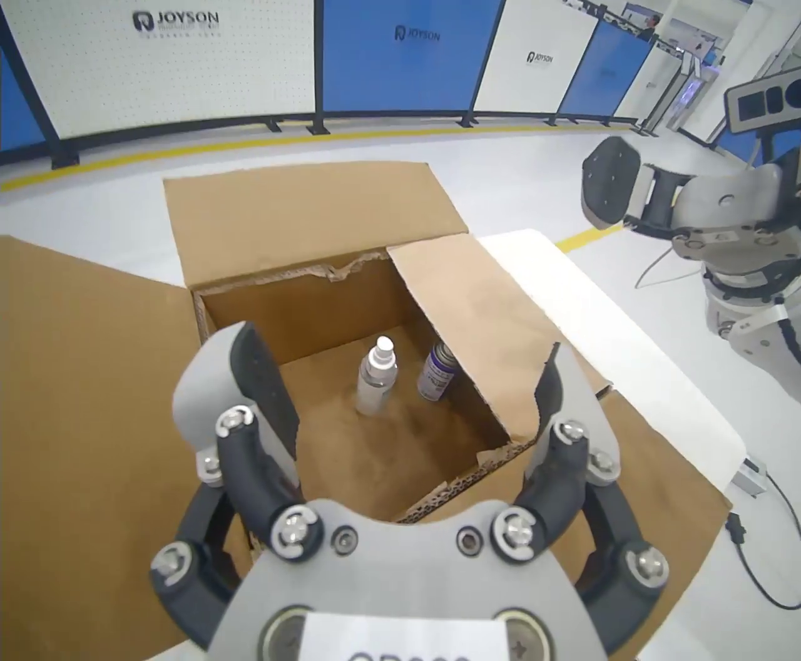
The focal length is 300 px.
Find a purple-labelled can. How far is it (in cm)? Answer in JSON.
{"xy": [439, 375], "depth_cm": 34.2}
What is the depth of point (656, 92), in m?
3.472
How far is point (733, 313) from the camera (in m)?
0.231
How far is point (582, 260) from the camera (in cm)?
175.3
